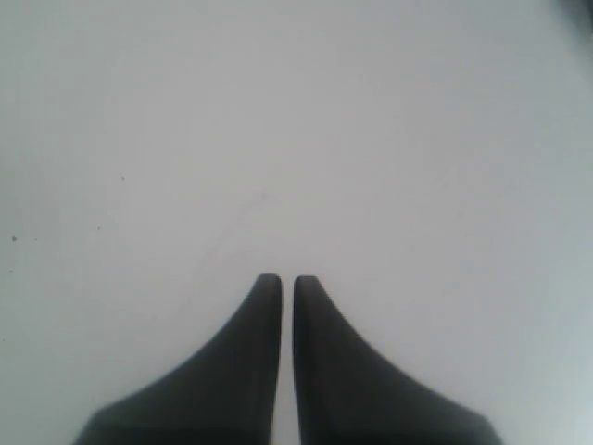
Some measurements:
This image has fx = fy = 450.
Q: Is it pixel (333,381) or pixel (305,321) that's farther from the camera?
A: pixel (305,321)
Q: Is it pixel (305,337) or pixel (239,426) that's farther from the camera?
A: pixel (305,337)
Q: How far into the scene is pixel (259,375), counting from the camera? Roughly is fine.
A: 7 centimeters
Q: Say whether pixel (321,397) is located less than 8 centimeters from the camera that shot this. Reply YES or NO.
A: YES
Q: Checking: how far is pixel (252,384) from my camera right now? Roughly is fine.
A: 7 centimeters
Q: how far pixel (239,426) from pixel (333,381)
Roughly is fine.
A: 2 centimeters
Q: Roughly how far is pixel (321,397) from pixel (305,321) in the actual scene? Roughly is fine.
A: 3 centimeters
